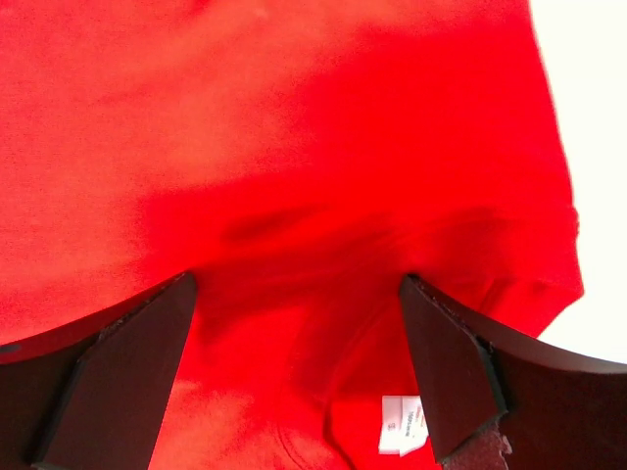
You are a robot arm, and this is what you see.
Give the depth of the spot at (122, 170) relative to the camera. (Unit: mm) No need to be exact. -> Depth: 138 millimetres.
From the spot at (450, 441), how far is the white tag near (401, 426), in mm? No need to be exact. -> 64 millimetres or so.
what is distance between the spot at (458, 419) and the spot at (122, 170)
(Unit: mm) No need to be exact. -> It comes to 133 millimetres.
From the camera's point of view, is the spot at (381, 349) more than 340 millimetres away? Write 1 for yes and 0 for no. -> 0
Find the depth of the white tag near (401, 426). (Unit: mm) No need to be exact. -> Somewhere near 158 millimetres.
